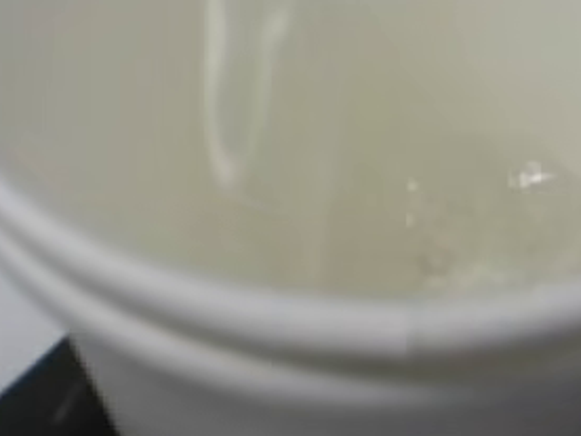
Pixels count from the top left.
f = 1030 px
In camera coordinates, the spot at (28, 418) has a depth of 9 cm.
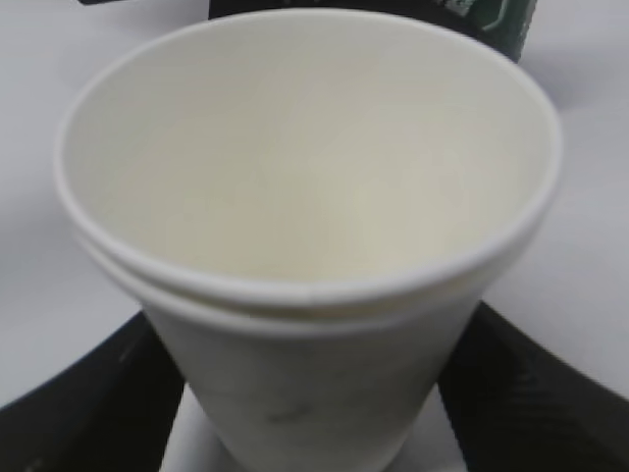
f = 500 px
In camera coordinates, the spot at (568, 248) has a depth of 18 cm.
